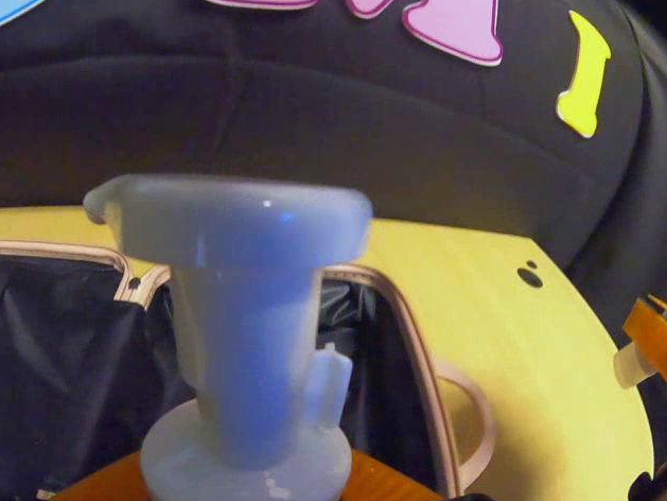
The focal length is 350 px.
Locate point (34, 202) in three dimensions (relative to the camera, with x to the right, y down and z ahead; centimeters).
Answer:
(-39.5, -9.0, 32.5)

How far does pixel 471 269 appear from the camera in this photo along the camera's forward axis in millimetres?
503

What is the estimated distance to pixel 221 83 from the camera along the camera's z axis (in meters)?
0.302

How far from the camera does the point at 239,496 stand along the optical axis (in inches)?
2.24

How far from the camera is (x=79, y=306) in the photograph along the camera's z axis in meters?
0.236

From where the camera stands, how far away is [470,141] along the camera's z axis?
1.440 ft

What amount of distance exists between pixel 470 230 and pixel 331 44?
1.432 ft

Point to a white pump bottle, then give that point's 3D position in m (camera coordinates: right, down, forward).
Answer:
(239,361), at (-0.016, 0.023, 0.056)

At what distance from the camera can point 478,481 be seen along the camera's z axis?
22.0 cm

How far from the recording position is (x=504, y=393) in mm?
320

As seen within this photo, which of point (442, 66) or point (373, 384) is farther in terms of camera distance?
point (442, 66)

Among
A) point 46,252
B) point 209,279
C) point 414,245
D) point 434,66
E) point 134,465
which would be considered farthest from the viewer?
point 414,245

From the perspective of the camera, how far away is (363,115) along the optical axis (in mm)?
376

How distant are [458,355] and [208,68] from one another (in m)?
0.435

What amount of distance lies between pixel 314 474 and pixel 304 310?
0.052 metres

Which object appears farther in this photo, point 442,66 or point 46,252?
point 442,66

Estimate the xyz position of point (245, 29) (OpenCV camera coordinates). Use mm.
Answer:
(-66, -251, 262)

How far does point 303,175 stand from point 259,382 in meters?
0.393
